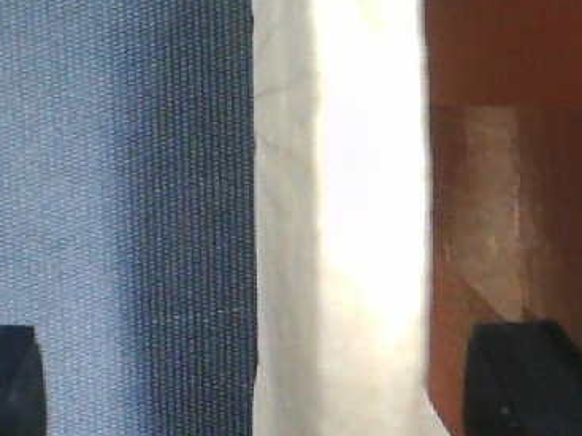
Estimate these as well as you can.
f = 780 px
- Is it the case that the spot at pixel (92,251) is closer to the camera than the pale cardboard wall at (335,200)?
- no
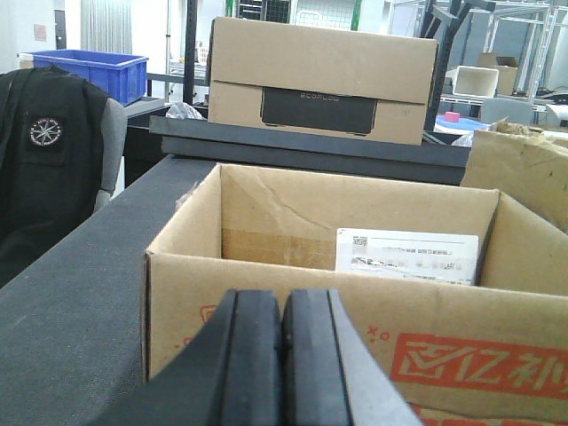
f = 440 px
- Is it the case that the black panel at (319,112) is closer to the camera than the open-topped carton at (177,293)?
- no
